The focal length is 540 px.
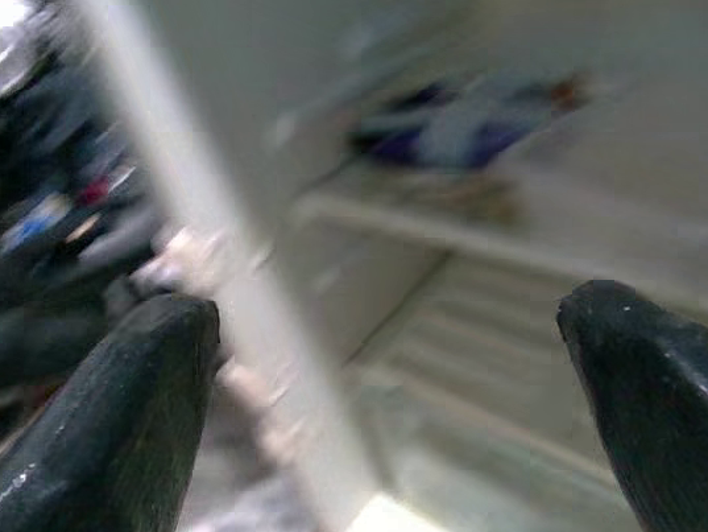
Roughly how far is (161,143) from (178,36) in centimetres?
5.6

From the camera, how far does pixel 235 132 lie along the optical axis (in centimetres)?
32.4

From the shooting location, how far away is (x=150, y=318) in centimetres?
8.1

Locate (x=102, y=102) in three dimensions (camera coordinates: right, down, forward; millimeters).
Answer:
(-128, -83, 276)

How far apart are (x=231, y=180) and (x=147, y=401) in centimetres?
27.9

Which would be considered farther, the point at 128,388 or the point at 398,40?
the point at 398,40

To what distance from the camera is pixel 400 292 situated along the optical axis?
0.474 m

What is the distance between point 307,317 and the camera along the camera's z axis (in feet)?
1.376

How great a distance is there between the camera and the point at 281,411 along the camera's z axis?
17.03 inches

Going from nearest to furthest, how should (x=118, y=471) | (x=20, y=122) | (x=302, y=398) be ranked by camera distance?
(x=118, y=471), (x=302, y=398), (x=20, y=122)

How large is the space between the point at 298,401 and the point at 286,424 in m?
0.021

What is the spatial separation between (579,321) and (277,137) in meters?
0.287

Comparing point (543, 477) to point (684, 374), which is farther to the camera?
point (543, 477)

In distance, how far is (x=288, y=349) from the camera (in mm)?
414

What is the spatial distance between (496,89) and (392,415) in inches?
10.85

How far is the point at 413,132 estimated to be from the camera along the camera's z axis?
0.323 metres

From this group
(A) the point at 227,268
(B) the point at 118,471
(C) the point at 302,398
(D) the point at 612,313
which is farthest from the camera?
(C) the point at 302,398

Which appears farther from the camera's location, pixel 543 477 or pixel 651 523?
pixel 543 477

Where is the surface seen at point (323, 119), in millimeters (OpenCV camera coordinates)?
(-21, -100, 368)

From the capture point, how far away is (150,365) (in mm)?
70

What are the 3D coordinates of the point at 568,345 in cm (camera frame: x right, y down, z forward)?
(3.9, 1.4, 9.7)

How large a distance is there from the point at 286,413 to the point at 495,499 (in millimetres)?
186

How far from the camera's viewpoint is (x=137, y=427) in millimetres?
64
